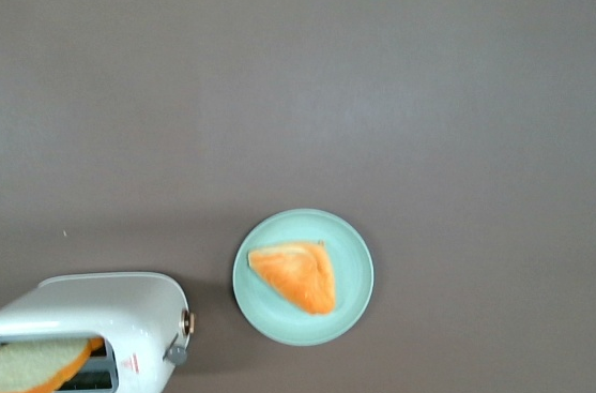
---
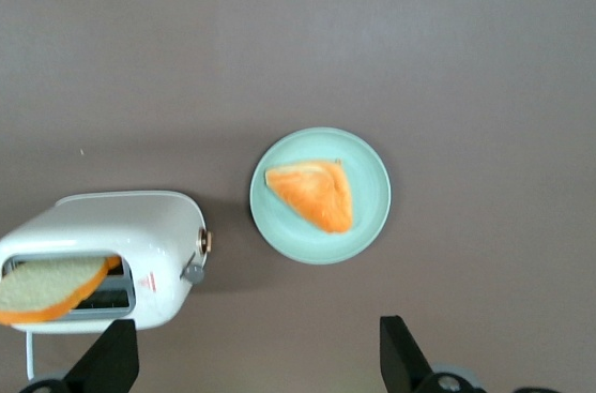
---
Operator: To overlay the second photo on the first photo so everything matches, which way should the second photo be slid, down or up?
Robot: down
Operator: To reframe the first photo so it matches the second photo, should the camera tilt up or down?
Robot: down
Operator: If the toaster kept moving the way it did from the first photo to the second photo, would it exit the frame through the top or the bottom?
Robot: the top
